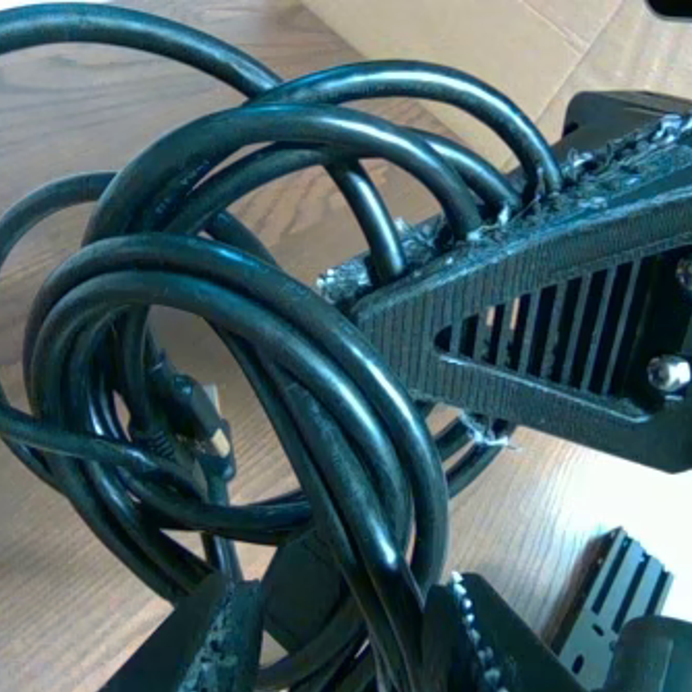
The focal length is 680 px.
### In the end effector frame, what up/down move lines me up with the small plug at (187, 415)?
0.005 m up

### With respect to the gripper, is the small plug at (187, 415) located on the left or on the right?
Left

### After going 0.1 m forward, am I still short of the small plug at (187, 415)?
Nope

